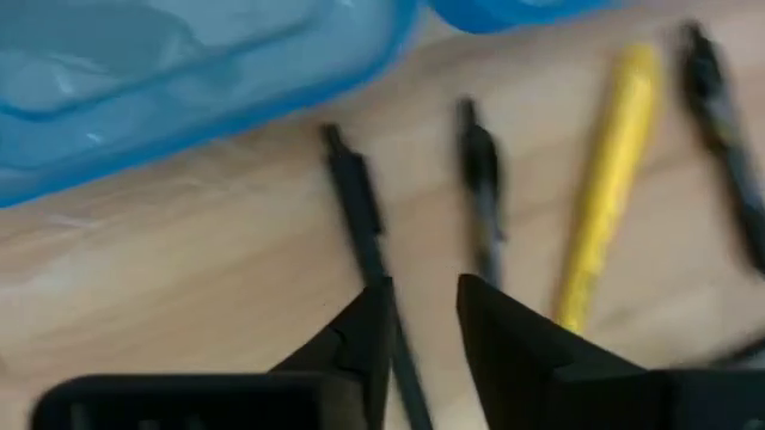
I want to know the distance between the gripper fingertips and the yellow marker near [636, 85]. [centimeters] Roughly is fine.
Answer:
11 cm.
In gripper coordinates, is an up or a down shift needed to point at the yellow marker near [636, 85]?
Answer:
Up.
